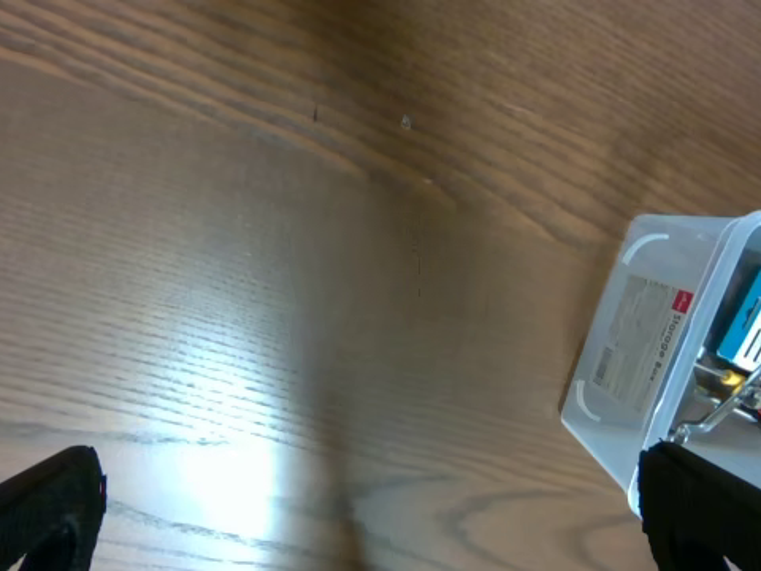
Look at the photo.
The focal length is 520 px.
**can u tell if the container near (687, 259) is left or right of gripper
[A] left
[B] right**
B

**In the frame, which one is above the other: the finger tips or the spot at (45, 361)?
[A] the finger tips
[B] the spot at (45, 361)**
B

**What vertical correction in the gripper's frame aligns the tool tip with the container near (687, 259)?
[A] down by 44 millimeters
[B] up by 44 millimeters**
A

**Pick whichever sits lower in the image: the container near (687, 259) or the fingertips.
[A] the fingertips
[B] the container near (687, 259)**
A

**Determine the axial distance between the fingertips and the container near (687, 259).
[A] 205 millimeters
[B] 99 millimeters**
A

